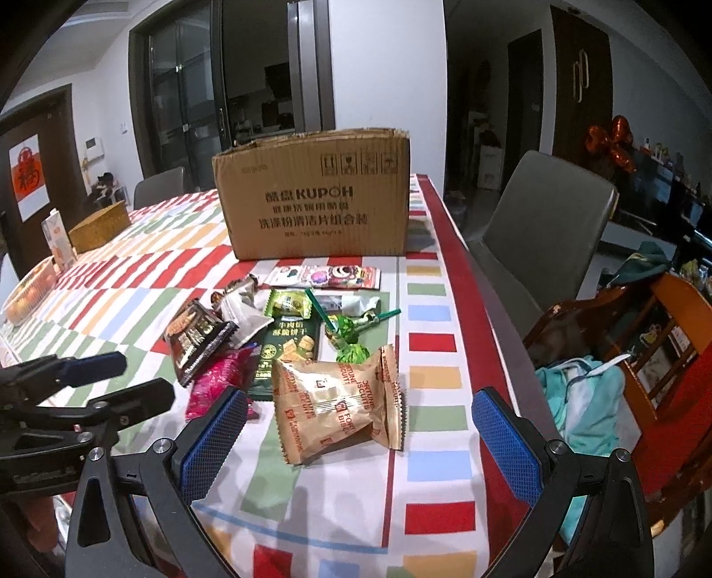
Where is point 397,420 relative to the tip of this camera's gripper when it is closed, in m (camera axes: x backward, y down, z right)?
(-0.028, 0.034, 0.022)

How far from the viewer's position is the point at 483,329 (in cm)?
23.7

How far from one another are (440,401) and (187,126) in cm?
216.7

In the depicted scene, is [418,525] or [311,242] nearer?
[418,525]

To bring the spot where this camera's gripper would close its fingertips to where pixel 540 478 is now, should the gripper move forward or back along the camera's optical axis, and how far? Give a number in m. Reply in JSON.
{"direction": "back", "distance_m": 0.078}

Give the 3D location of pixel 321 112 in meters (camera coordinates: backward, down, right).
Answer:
(-1.234, -1.072, -0.215)

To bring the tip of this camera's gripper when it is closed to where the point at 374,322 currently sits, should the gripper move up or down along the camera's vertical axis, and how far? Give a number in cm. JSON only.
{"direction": "up", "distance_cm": 2.2}

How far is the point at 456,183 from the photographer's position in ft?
10.283

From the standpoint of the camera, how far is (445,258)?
13.13 inches

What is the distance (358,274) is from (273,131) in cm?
387.7

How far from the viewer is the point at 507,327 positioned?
0.764 ft

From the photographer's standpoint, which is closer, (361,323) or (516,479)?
(516,479)

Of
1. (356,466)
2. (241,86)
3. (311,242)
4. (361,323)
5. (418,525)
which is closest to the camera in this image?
(418,525)

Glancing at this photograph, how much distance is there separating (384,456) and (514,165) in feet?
11.726

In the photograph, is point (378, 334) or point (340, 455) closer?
point (340, 455)

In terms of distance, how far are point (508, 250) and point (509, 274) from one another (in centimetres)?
7.3

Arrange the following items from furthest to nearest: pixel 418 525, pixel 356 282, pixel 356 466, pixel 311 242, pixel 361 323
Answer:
pixel 311 242, pixel 356 282, pixel 361 323, pixel 356 466, pixel 418 525

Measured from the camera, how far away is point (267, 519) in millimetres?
118

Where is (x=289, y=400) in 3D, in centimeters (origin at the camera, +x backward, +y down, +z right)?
(-15.5, 5.7, -4.2)

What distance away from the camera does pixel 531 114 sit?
76.03 inches

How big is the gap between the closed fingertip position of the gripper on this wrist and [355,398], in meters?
0.026

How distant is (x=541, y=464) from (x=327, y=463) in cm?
13.1

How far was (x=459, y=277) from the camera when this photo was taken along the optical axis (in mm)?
302

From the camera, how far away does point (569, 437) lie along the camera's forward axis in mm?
294

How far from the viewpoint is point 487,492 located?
0.124 meters

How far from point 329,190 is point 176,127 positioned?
2021 mm

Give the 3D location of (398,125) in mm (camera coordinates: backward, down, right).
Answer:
(-1213, -955, 201)
